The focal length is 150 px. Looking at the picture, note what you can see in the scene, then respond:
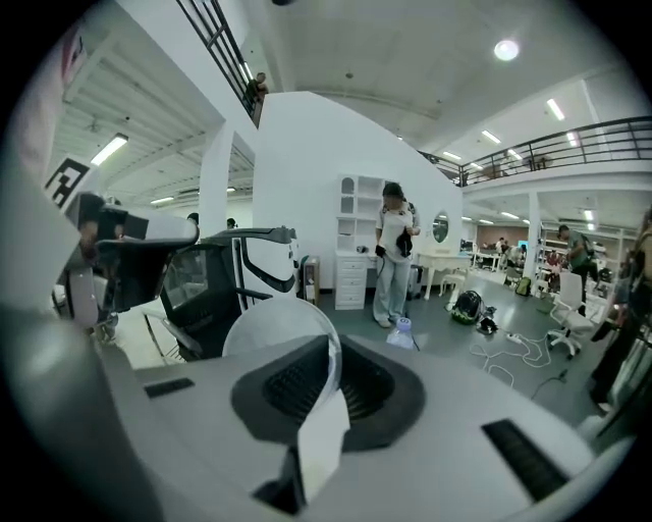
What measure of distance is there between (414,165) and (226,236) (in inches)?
115.33

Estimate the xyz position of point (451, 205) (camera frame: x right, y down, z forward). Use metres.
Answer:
(2.309, -1.040, 2.450)

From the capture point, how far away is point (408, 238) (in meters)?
1.45

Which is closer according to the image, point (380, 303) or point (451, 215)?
point (380, 303)

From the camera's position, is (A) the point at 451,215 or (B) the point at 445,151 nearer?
(A) the point at 451,215

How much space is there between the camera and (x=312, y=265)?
69.24 inches

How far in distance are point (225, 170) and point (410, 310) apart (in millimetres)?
2896

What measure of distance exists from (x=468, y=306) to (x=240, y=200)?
5652 millimetres

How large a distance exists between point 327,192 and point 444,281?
250.4cm

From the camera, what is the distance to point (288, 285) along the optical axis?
119.8cm

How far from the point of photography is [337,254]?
196.4 centimetres

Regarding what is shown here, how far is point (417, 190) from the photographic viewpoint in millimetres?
2326

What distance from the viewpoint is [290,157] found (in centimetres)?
209.0

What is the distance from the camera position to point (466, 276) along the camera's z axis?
219.4cm

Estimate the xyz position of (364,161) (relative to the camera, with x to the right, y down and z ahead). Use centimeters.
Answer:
(49.9, -154.9, 217.6)

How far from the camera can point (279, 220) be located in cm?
224.4

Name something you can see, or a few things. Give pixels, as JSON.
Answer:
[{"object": "clear cup", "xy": [274, 329]}]

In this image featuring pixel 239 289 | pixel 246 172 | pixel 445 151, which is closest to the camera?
pixel 239 289
